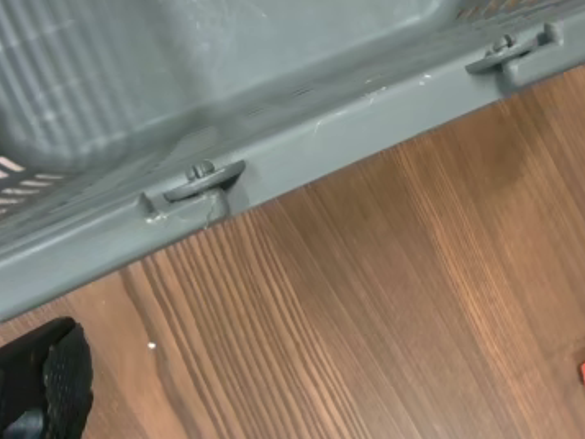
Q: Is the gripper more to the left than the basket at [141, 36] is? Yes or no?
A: No
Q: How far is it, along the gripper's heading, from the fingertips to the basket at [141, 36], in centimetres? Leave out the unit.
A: 31.0
